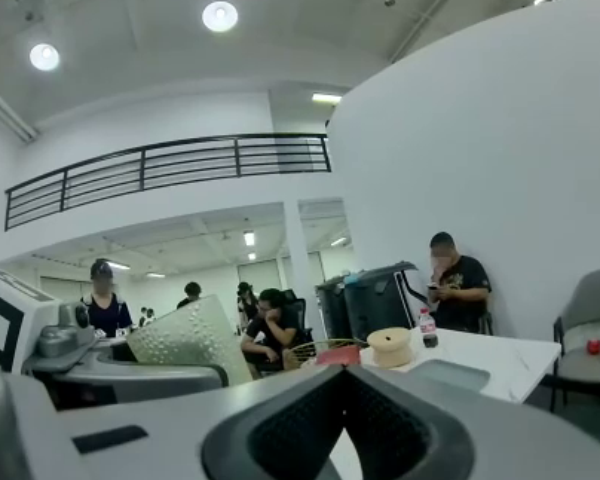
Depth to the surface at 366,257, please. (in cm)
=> 304.1
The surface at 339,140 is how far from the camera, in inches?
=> 133.3
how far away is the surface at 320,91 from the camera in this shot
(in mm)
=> 4459
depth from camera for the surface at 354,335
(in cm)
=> 192.0
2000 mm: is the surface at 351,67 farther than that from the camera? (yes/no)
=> Yes
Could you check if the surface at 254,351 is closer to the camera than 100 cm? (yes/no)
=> No
